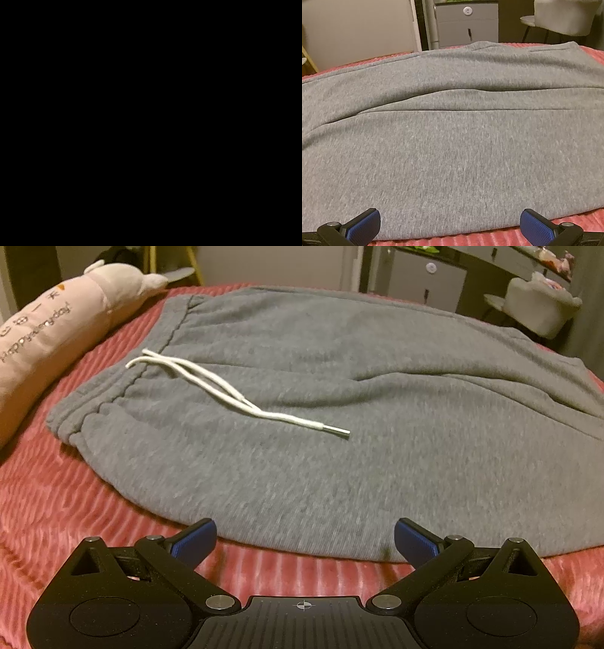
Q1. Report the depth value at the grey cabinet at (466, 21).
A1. About 54.5 in

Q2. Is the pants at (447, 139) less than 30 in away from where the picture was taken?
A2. Yes

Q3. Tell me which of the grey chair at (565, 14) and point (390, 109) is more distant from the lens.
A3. The grey chair at (565, 14)

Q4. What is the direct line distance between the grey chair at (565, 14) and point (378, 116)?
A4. About 51.3 in

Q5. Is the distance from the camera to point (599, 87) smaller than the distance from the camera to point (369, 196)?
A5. No

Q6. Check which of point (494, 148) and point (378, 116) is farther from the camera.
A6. Point (378, 116)

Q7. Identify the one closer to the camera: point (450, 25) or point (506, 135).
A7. Point (506, 135)

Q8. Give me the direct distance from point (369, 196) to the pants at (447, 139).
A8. About 4.9 in

